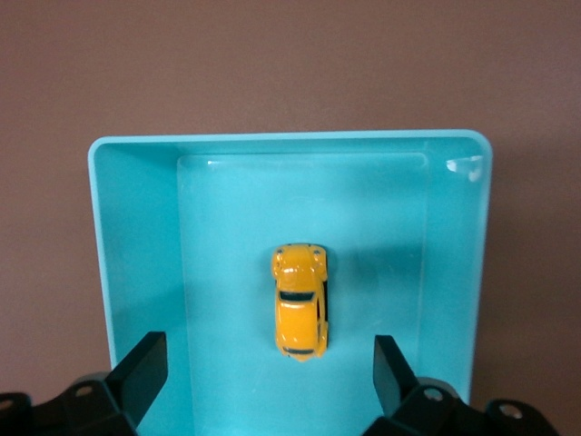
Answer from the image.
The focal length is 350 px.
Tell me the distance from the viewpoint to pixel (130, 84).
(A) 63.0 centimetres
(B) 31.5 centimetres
B
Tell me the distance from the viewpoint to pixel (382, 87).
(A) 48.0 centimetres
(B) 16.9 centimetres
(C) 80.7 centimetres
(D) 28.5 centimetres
D
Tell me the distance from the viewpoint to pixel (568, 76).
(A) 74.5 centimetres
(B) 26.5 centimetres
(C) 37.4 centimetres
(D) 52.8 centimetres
B
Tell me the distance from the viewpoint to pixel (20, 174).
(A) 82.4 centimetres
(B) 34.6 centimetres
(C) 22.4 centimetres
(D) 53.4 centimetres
B
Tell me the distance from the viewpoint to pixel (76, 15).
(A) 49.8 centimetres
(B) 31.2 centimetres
B
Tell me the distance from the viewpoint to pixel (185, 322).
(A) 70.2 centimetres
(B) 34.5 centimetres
B
